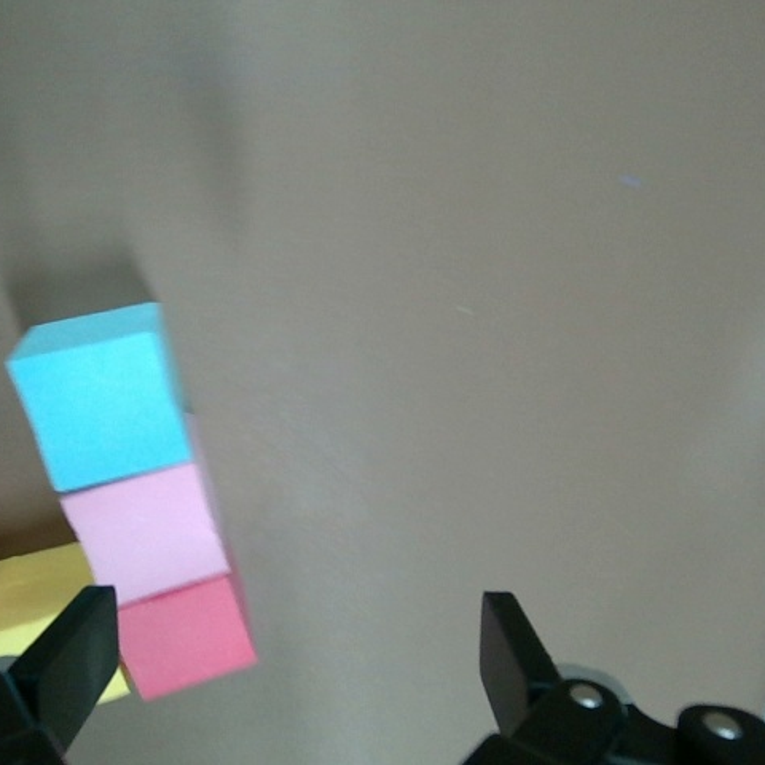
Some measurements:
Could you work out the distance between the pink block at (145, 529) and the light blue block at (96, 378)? 7.3 centimetres
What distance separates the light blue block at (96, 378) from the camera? 24.8 centimetres
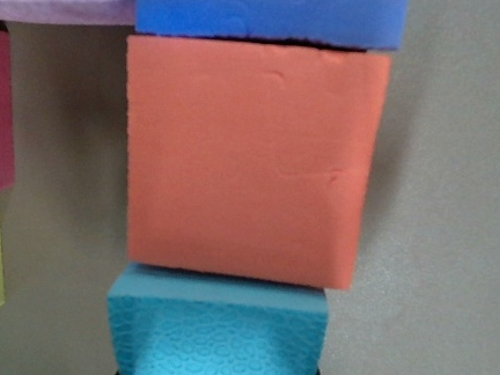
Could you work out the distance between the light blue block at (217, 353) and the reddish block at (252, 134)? 6.2 centimetres
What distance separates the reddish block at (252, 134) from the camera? 10.6 centimetres
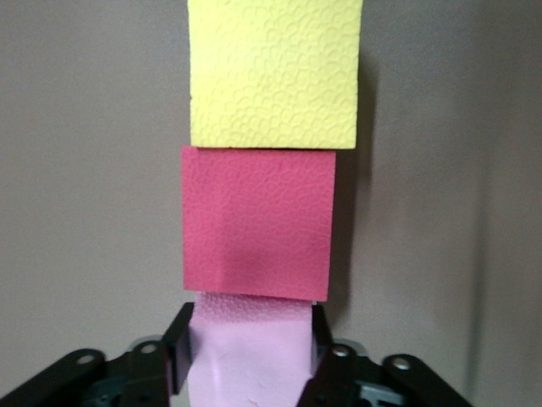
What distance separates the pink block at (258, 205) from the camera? 12.5 centimetres
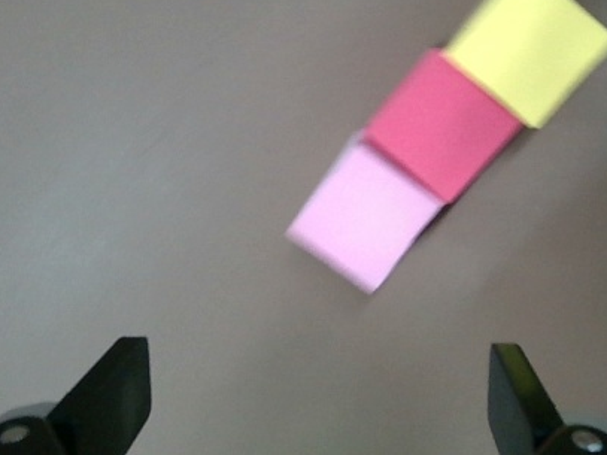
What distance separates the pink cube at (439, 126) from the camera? 30.8 centimetres
